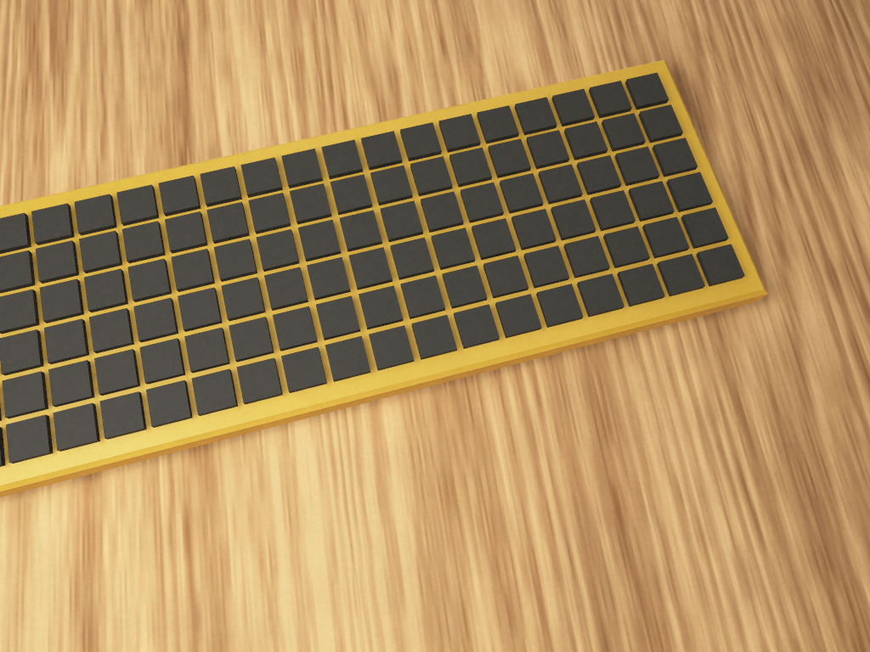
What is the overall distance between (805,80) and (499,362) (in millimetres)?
227

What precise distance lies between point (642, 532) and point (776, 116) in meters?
0.221

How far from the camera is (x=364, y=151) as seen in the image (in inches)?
13.37

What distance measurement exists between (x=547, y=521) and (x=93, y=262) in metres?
0.226

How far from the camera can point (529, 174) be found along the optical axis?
1.096 feet

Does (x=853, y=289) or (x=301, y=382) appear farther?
(x=853, y=289)

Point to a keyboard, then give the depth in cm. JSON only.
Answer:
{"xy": [353, 270], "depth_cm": 31.8}

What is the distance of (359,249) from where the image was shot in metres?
0.324

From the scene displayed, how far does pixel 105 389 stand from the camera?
0.299 m

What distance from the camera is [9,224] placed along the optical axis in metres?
0.322

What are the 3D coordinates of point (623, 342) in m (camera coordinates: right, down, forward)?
(0.086, 0.008, 0.327)

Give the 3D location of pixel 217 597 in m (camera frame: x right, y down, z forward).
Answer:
(-0.088, 0.110, 0.291)

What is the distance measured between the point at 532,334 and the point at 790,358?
0.120m

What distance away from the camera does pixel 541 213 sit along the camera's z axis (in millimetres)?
328

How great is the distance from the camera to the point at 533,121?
0.343 m

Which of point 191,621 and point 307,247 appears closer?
point 191,621

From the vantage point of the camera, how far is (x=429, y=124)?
341 millimetres

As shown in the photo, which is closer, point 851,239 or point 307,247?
point 307,247
